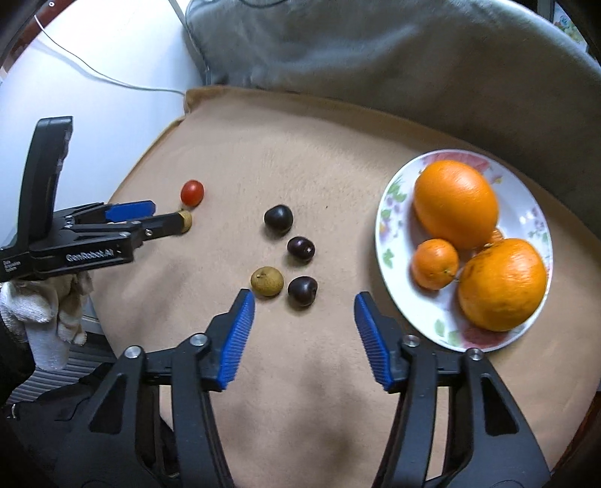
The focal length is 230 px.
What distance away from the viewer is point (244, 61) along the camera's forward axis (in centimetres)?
28.8

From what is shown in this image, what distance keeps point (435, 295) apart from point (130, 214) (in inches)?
11.67

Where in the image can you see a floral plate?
(526,210)

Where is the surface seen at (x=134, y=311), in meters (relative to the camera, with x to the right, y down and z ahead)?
(-0.214, 0.094, 0.225)

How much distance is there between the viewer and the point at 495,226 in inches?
5.11

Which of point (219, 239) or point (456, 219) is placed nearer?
point (456, 219)

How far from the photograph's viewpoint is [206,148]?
313mm

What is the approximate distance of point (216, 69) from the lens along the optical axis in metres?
0.32

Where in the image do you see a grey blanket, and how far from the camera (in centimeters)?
[376,55], 16.3 centimeters

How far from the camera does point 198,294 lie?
0.706 feet

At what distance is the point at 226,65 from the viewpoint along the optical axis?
0.31m

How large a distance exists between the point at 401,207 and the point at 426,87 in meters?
0.12

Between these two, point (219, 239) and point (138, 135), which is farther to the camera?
point (138, 135)

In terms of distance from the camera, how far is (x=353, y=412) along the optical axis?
14.0 centimetres

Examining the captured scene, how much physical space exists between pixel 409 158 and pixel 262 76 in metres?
0.25

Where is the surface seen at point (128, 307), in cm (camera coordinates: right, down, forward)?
(-22.9, 9.2, 23.0)

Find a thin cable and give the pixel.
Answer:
(112,79)

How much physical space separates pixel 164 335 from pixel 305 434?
0.17m

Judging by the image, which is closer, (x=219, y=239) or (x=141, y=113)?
(x=219, y=239)

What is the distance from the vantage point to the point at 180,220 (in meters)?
0.18
